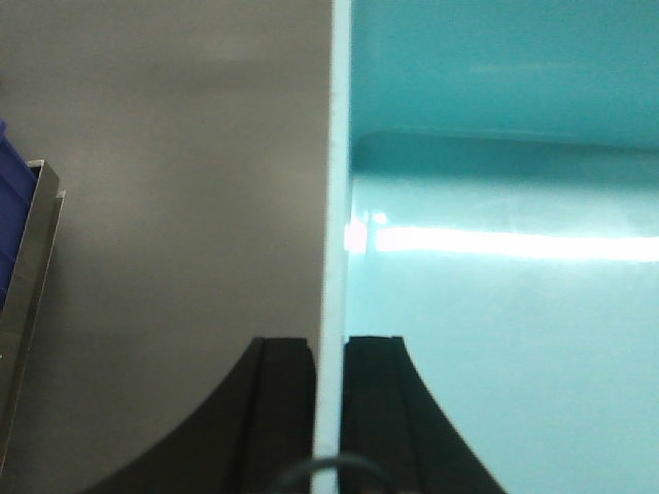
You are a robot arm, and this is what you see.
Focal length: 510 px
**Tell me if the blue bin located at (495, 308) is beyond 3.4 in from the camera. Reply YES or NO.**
YES

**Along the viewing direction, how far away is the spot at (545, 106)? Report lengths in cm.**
22.3 cm or so.

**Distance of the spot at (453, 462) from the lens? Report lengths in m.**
Estimated at 0.073 m.

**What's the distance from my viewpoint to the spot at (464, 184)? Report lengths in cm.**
Its depth is about 22.0 cm.

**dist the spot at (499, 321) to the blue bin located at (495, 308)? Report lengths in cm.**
It comes to 0.5 cm.

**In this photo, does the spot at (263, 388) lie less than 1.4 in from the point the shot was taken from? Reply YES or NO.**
NO

